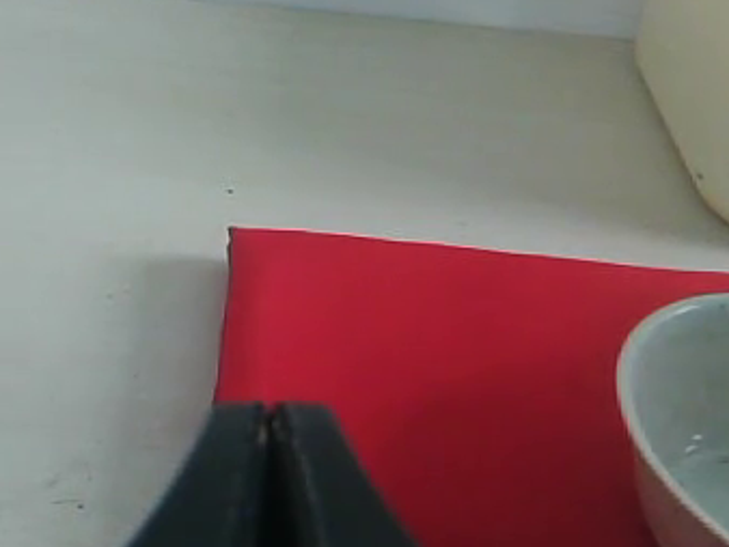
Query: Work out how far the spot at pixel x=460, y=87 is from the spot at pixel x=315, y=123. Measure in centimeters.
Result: about 10.3 centimeters
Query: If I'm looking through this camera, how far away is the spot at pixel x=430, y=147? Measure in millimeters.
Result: about 550 millimeters
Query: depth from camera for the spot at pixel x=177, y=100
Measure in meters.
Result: about 0.558 meters
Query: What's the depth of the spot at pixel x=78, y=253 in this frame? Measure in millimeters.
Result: about 438 millimeters
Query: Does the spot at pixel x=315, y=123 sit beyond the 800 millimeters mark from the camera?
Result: nope
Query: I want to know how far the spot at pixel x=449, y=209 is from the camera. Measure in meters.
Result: about 0.501 meters
